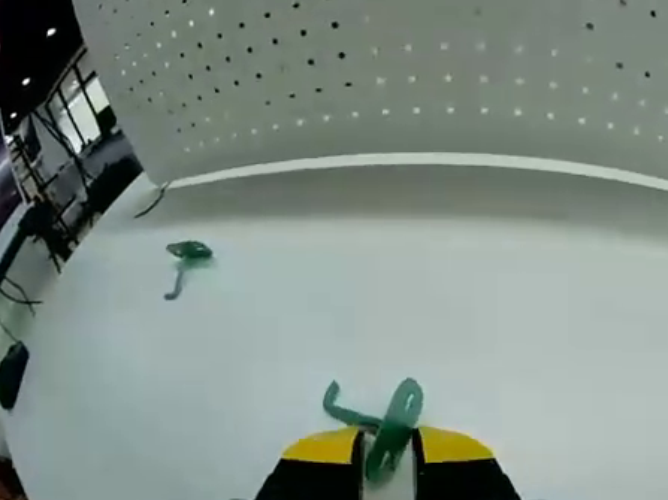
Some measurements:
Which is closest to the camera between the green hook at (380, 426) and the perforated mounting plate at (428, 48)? The green hook.
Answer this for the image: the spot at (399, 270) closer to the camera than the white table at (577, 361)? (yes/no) No.
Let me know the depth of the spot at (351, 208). 23.1 cm.
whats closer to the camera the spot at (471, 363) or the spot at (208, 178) The spot at (471, 363).
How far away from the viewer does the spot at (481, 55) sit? 17.0 cm.
